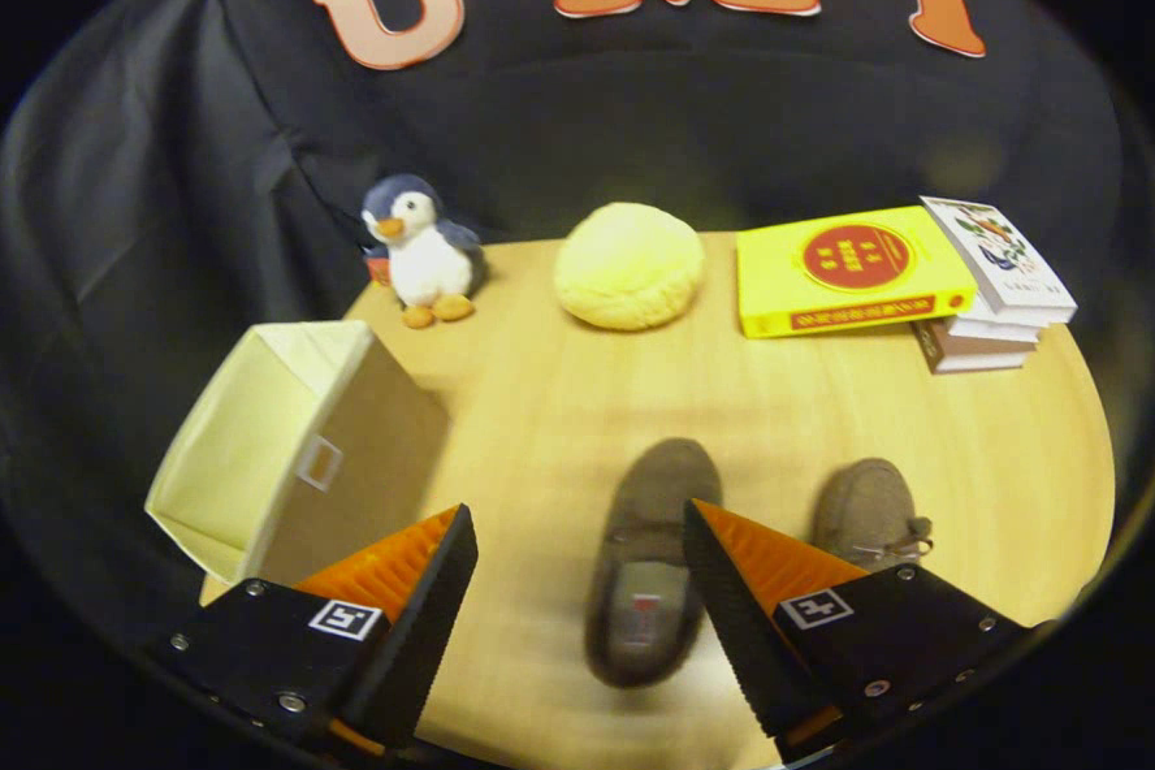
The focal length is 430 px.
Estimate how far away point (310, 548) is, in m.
0.226
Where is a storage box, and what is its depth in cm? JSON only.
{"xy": [305, 449], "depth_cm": 24.0}
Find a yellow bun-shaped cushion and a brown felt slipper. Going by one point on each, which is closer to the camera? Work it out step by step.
Yellow bun-shaped cushion: at (628, 260), depth: about 42.4 cm
Brown felt slipper: at (870, 531), depth: about 20.4 cm
Compare the depths: 20.4 < 42.4
Answer: brown felt slipper
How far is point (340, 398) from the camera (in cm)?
28.0
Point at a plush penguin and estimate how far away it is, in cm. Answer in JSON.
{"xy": [437, 264], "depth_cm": 53.0}
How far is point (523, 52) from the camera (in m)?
0.487
